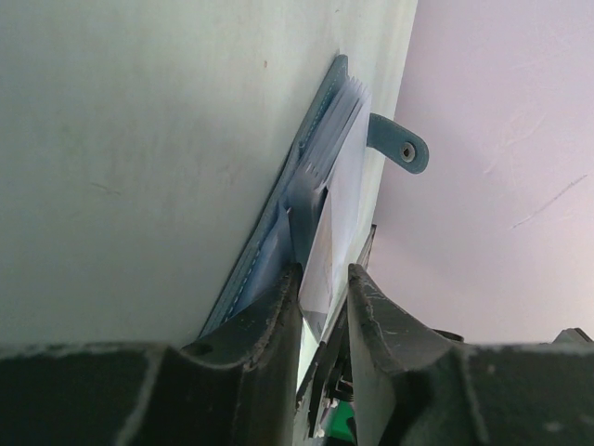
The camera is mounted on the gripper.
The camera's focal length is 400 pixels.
- Determine whether the spot at pixel (x=188, y=196) is positioned farther from the camera than the spot at pixel (x=71, y=102). Answer yes or no.
- yes
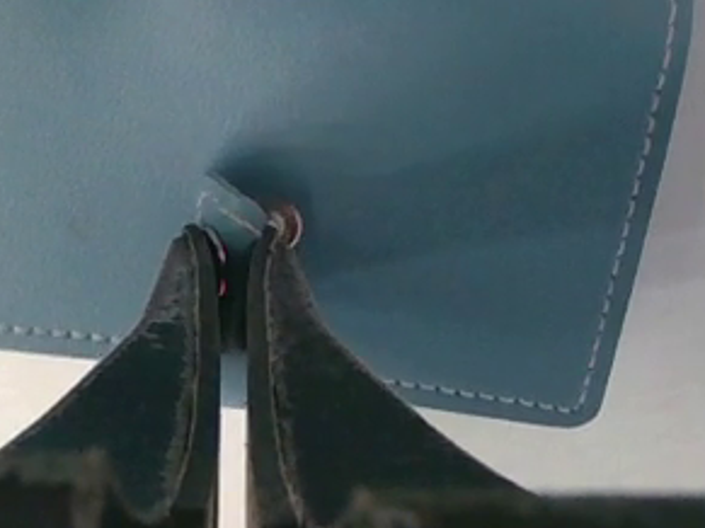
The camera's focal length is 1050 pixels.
- Determine whether the spot at pixel (x=277, y=429) is positioned farther from the camera than the spot at pixel (x=556, y=274). Answer yes or no.
- no
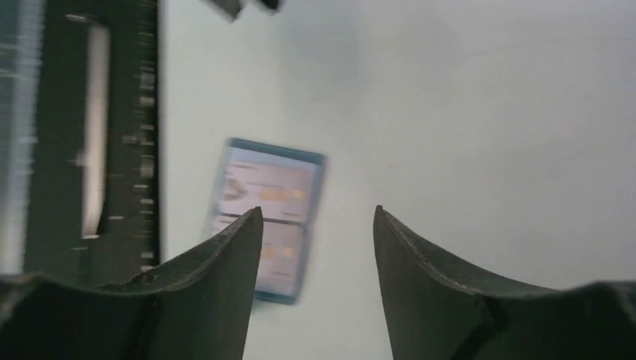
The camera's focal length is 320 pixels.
- Determine whether the spot at pixel (x=420, y=331) is positioned farther from the camera than the spot at pixel (x=233, y=83). Answer yes or no.
- no
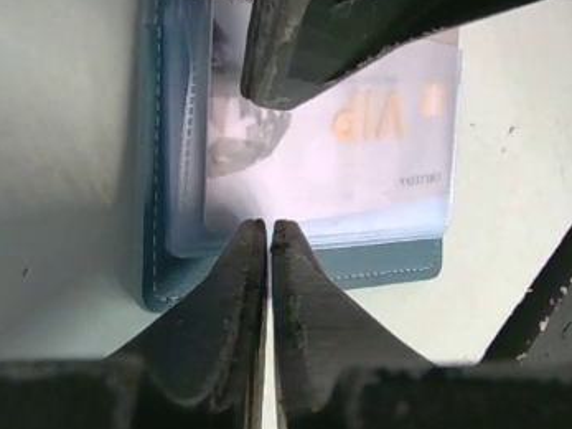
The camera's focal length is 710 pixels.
- Determine whether the spot at pixel (x=429, y=91) is positioned farther from the camera than the spot at pixel (x=243, y=378). Answer yes or no.
- yes
